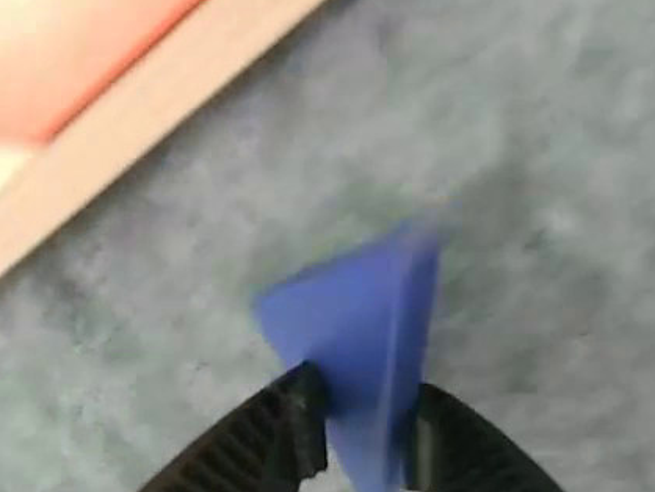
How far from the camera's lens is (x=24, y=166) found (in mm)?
109

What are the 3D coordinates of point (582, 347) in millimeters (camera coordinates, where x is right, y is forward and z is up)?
(43, 118, -17)

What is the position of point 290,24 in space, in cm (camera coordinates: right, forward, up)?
(-0.5, 9.3, 2.8)

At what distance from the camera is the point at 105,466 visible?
0.484 feet

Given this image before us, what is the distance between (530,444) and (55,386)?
0.298ft

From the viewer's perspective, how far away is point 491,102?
10.2 centimetres

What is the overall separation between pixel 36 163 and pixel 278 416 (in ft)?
0.169

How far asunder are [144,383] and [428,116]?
74 mm

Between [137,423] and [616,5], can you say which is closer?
[616,5]

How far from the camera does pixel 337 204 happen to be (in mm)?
113

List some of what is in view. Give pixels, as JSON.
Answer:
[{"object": "dark blue triangle", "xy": [356, 325]}]

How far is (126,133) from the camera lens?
0.104m

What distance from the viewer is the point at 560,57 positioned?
0.097 meters

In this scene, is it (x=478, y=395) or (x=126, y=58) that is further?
(x=478, y=395)

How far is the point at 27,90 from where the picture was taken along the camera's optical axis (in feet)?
0.338

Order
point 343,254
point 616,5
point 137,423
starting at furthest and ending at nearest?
1. point 137,423
2. point 343,254
3. point 616,5

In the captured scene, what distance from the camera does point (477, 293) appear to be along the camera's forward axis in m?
0.116

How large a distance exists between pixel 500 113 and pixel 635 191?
24 millimetres
